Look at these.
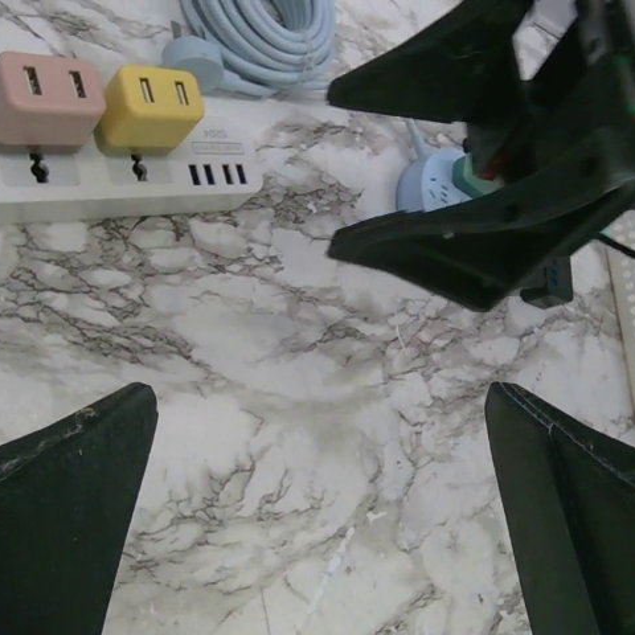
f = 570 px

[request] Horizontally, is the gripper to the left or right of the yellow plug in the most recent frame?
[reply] Right.
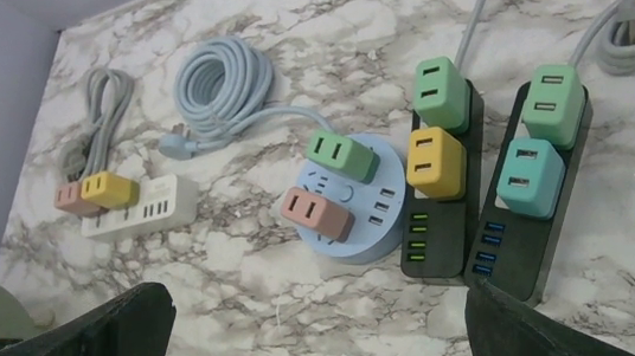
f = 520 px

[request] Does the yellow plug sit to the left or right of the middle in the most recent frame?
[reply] Right.
